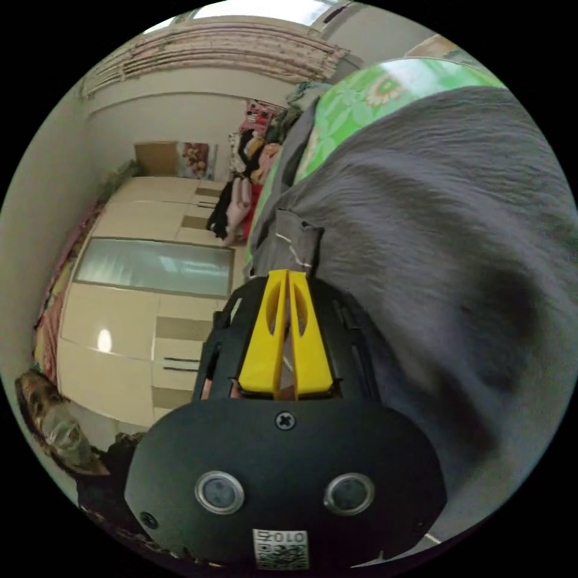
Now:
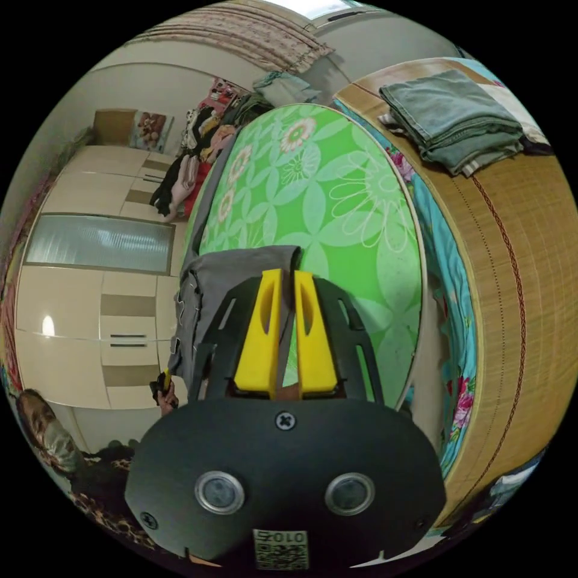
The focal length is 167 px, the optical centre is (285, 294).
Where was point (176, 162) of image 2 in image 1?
[228, 185]
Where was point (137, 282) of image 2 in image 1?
[196, 306]
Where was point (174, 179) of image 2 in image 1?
[227, 201]
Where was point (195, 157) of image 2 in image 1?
[246, 179]
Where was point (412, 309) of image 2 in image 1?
moved
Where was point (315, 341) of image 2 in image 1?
moved
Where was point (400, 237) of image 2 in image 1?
moved
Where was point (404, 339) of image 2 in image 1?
moved
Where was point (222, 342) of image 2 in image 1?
on the gripper
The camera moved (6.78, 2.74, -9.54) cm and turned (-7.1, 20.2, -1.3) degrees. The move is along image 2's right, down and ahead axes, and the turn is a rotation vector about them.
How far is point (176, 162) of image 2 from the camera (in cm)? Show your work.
In image 1: (228, 185)
Lens distortion: too large to triangulate
Depth: about 84.6 cm
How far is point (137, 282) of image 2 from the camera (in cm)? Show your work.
In image 1: (196, 306)
Lens distortion: too large to triangulate
Depth: about 87.2 cm
